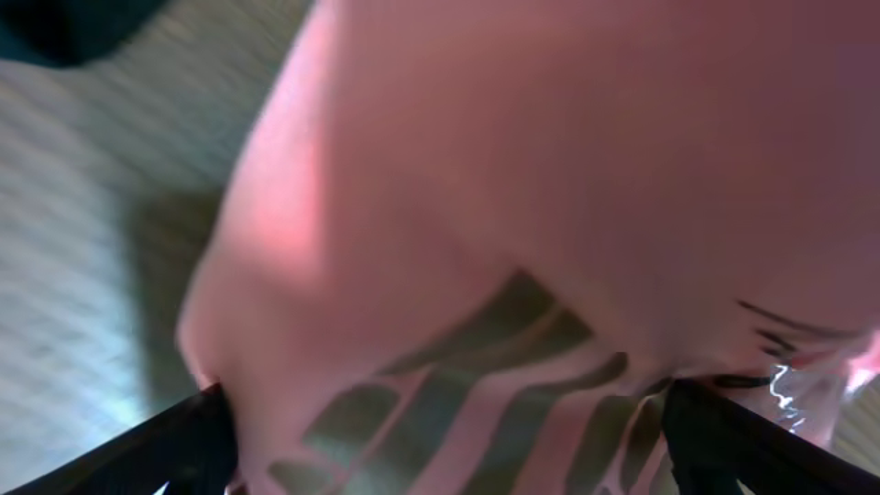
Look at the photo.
Input: Would the part of the dark teal garment located at (x=59, y=33) survive a crop that discards the left half of the image? Answer in JSON.
Output: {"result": "no"}
Input: Relative to the dark teal garment located at (x=59, y=33), is steering to the right a move toward or away from it? Answer in JSON.
Output: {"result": "away from"}
